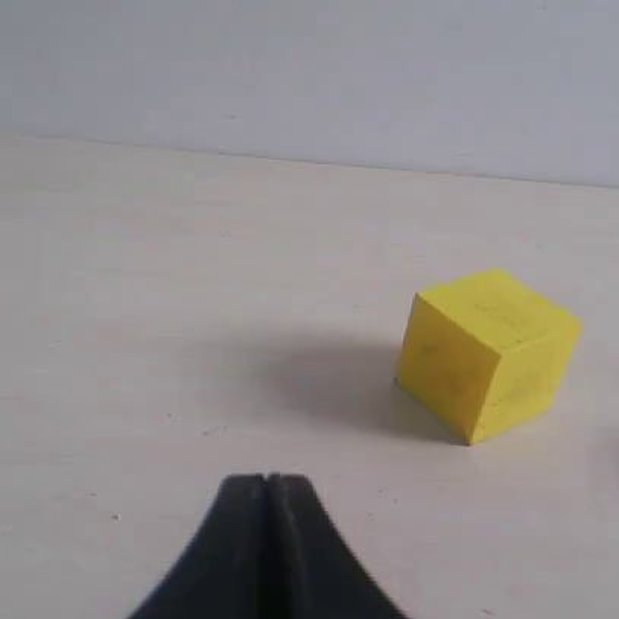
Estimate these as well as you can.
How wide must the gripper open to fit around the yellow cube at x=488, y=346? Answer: About 9.3 centimetres.
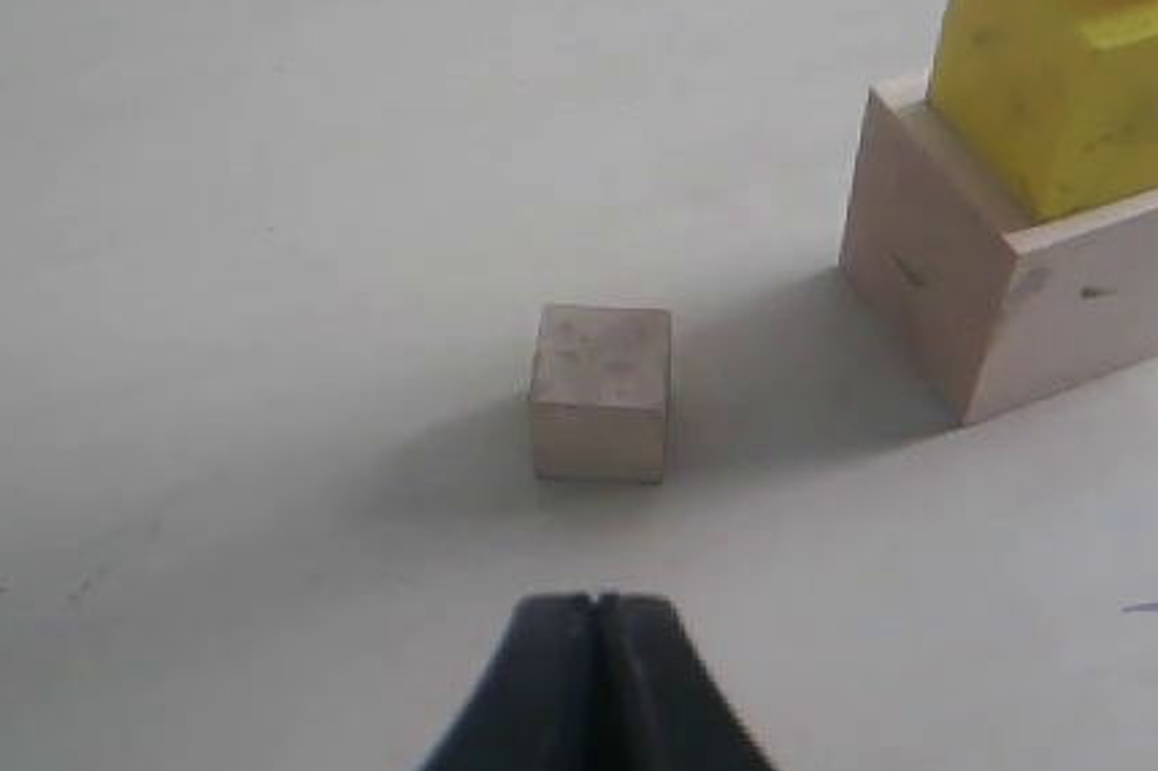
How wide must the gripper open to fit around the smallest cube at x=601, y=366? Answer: About 4.0 centimetres.
